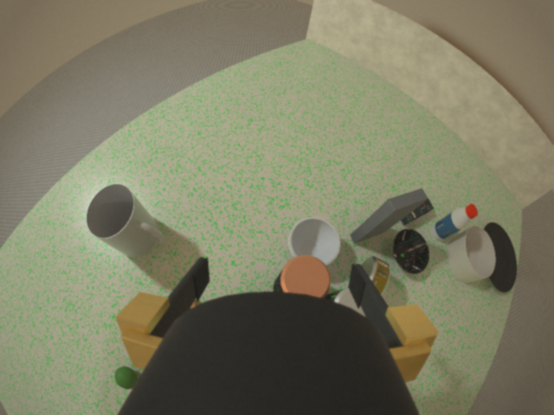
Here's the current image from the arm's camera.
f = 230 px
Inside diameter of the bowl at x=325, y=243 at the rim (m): 0.082 m
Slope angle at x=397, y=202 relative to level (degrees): 0 deg
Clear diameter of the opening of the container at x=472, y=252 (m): 0.126 m
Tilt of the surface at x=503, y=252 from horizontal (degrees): 1 deg
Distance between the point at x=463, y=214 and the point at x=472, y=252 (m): 0.179 m
